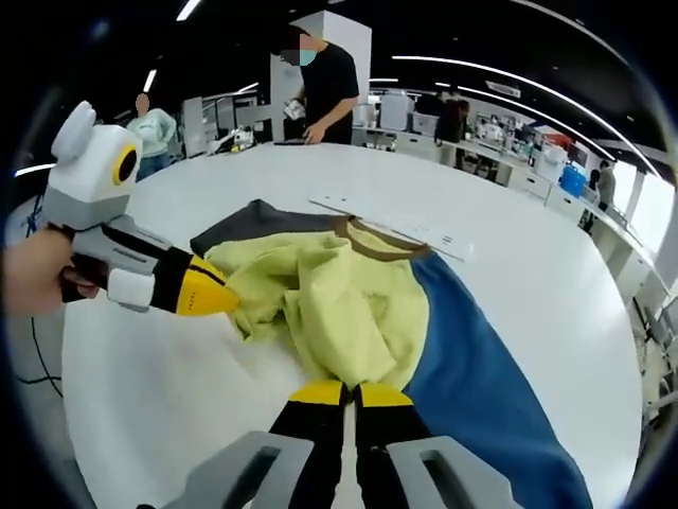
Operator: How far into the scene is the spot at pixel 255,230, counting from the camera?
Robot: It's about 30.9 centimeters away.
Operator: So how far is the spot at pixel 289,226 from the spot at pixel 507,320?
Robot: Around 31.7 centimeters.
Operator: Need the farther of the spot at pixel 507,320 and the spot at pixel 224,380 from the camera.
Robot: Looks like the spot at pixel 507,320.
